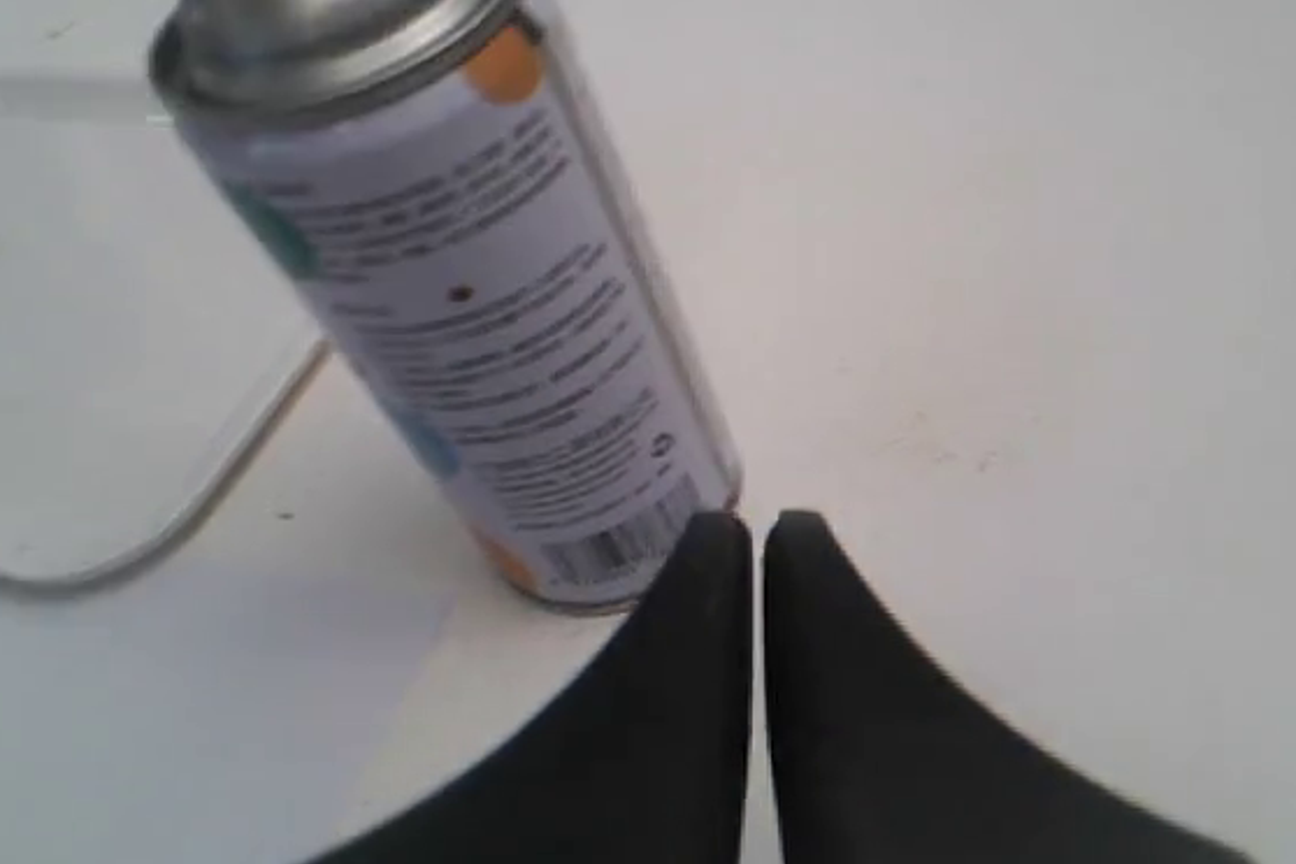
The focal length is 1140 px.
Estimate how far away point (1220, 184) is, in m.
0.294
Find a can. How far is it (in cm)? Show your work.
Pixel: (440, 275)
Endpoints: (300, 293), (584, 83)
Span in the image = √((584 − 300)² + (293 − 83)²) = 353 px
Physical span ≈ 5.4 cm
Distance = focal length × physical span / span in the image = 1140 × 5.4 / 353 = 17.4 cm
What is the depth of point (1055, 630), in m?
0.219
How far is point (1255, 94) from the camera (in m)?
0.316
